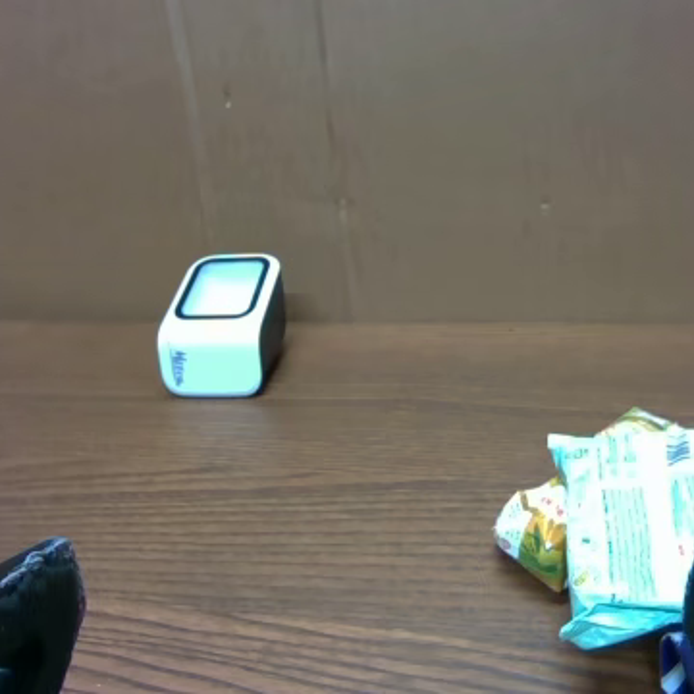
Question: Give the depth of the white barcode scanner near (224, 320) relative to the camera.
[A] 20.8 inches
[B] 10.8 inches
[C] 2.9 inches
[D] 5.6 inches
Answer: [A] 20.8 inches

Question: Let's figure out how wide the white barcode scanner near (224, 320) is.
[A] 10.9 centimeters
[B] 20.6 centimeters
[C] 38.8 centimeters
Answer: [A] 10.9 centimeters

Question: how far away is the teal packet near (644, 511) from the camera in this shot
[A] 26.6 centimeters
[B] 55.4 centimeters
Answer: [A] 26.6 centimeters

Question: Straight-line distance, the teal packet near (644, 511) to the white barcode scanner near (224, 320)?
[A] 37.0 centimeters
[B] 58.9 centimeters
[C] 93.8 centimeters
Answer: [A] 37.0 centimeters

